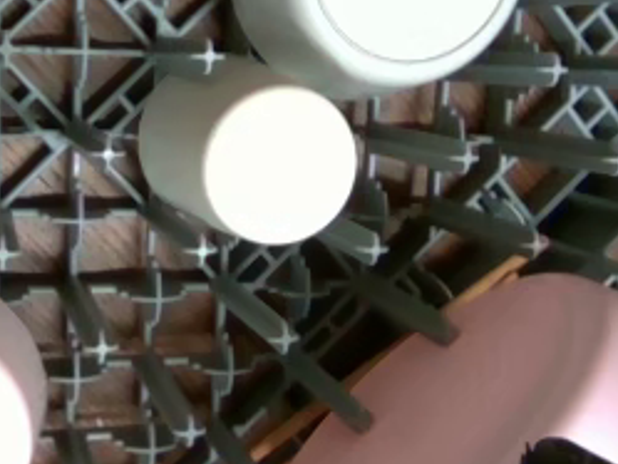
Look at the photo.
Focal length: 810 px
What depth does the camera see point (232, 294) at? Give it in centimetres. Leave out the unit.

38.9

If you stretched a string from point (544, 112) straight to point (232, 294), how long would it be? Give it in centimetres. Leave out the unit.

19.6

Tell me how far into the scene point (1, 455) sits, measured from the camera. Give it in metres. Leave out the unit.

0.290

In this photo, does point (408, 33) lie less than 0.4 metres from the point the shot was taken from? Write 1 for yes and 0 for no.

1

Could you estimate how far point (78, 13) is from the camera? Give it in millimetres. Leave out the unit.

343

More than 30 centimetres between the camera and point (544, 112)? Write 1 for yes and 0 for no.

1

